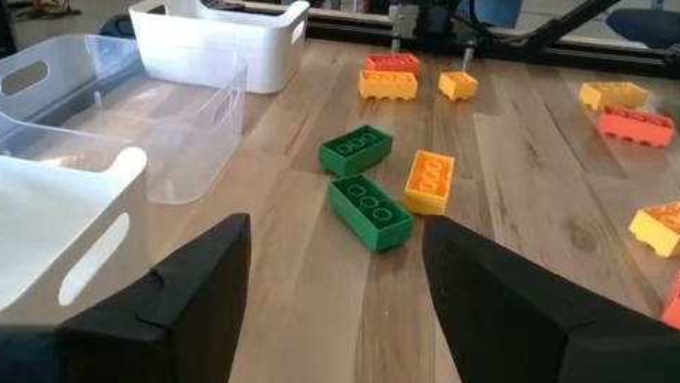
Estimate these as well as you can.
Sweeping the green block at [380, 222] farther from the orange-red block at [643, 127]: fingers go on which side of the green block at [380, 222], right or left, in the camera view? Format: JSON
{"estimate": "right"}

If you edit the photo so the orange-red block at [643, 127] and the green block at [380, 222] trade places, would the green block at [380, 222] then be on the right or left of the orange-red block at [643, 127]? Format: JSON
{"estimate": "right"}

